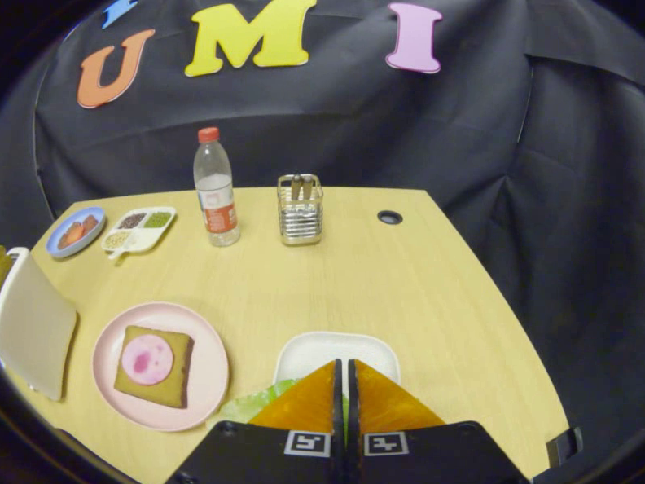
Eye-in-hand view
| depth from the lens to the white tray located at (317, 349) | 29.7 cm. |
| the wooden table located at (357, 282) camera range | 41.0 cm. |
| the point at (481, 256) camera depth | 89.3 cm. |
